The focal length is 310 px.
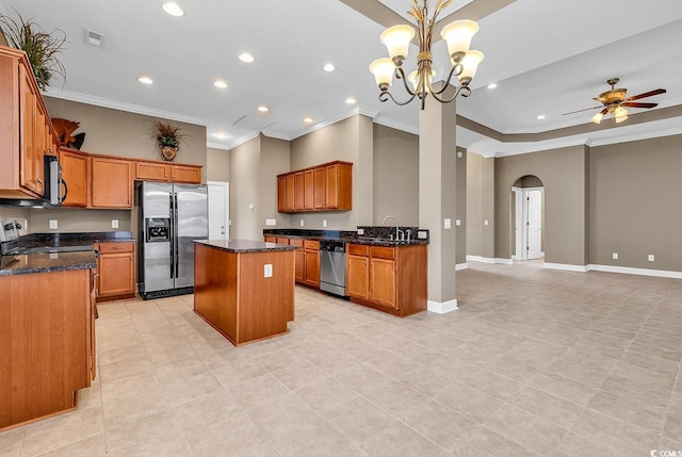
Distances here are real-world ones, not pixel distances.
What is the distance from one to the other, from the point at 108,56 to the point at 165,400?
387 centimetres

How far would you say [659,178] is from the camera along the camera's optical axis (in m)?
6.55

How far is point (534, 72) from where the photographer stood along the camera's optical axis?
449 cm

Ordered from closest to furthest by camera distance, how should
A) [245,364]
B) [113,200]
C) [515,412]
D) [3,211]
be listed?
1. [515,412]
2. [245,364]
3. [3,211]
4. [113,200]

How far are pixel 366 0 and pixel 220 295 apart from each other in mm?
3216

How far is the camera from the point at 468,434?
5.74 ft

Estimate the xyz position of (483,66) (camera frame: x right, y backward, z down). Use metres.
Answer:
(1.74, -3.84, -1.98)

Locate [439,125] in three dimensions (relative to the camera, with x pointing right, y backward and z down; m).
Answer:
(1.25, -3.99, -1.31)

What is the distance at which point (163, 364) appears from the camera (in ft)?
8.55

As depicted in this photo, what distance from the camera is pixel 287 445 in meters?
1.65

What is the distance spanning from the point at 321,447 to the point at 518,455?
100cm

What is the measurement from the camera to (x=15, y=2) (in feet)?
9.09

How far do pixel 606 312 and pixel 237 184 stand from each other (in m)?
7.21

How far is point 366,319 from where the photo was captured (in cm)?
383

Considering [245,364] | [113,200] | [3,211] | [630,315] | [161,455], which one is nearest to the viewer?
[161,455]

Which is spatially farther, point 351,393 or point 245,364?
point 245,364

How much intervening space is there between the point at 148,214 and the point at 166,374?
303cm

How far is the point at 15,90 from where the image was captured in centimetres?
181

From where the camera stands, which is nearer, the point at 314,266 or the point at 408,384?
the point at 408,384

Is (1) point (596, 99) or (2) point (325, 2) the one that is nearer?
(2) point (325, 2)

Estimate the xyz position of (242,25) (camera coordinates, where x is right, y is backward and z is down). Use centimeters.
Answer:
(-97, -311, -201)

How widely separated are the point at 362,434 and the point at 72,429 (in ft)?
5.43

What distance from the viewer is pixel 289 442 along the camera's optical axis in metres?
1.68
